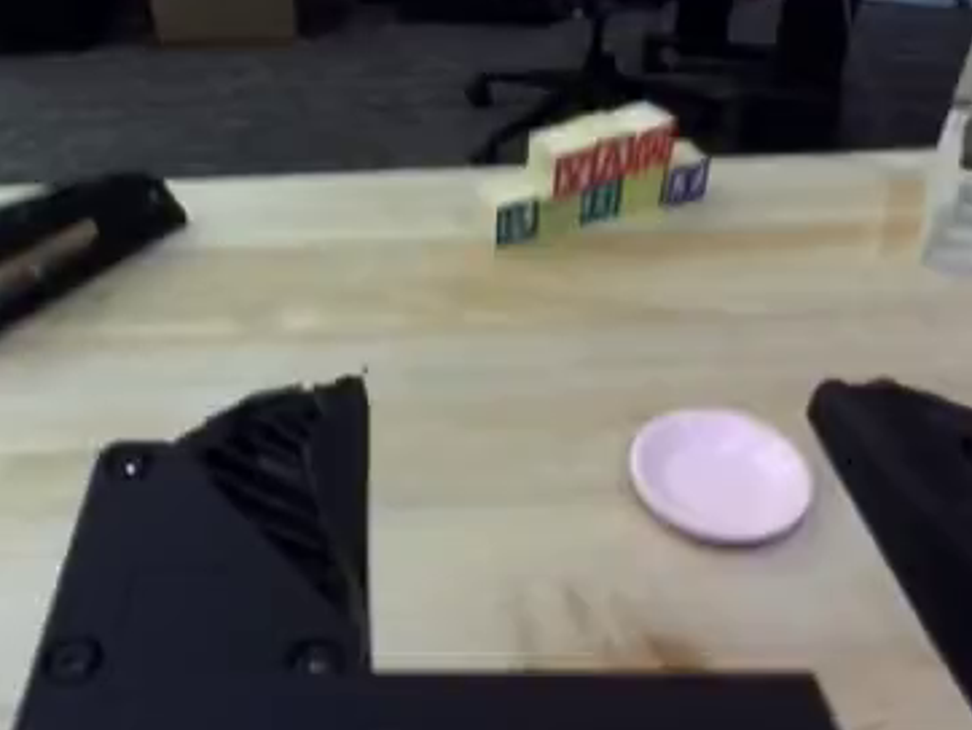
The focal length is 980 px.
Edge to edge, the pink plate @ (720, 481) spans 8 cm.
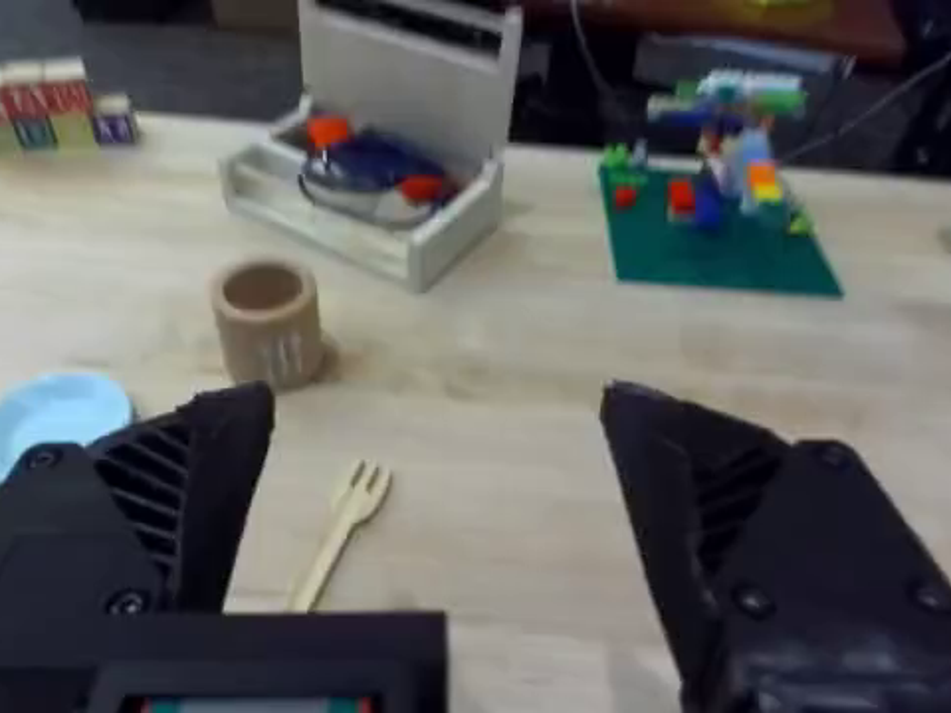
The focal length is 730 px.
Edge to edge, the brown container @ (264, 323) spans 6 cm.
